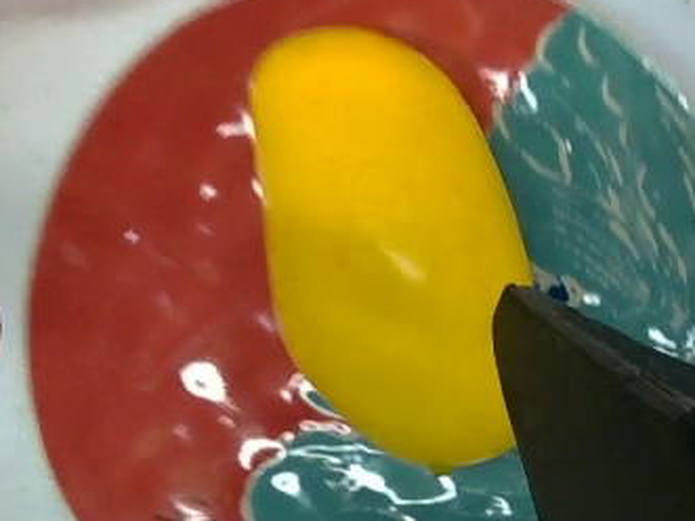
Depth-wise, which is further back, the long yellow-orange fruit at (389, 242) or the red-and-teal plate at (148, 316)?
The red-and-teal plate.

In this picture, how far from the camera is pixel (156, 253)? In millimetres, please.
Around 252 millimetres.

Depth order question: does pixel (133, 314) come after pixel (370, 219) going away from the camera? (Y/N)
Y.

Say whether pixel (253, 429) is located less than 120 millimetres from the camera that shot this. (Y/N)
N.

